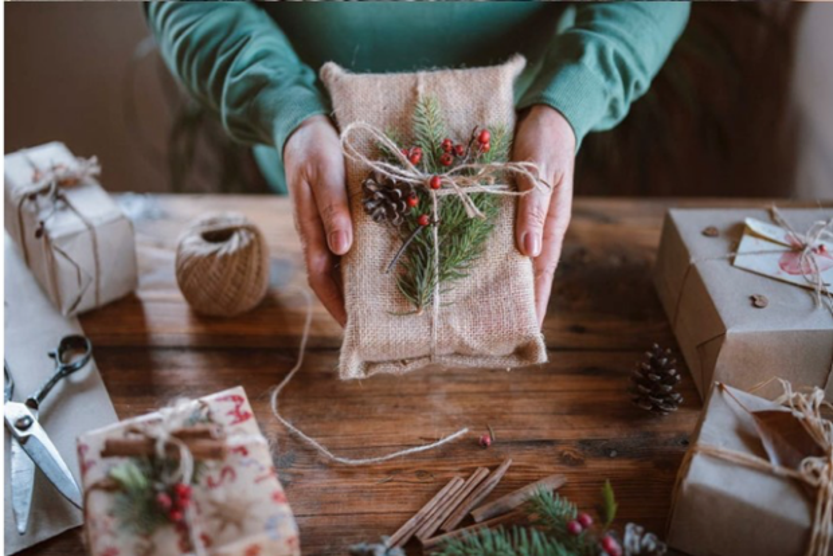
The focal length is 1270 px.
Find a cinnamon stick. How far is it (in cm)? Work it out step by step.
Position in the image: (169, 450)
Edge pixels: (104, 447), (226, 449)
Span in pixels = sqrt((226 - 104)^2 + (449 - 447)^2) = 122 px
Actual span: about 8.8 cm
Depth = focal length * actual span / span in pixels = 1270 * 8.8 / 122 = 91.6 cm
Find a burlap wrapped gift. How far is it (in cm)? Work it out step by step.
Position in the image: (491, 280)
Edge pixels: (415, 73), (445, 363)
Span in pixels = sqrt((445 - 415)^2 + (363 - 73)^2) = 292 px
Actual span: about 24.2 cm
Depth = focal length * actual span / span in pixels = 1270 * 24.2 / 292 = 105.3 cm
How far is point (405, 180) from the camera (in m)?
1.030
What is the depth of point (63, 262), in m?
1.151
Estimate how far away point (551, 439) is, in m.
1.068
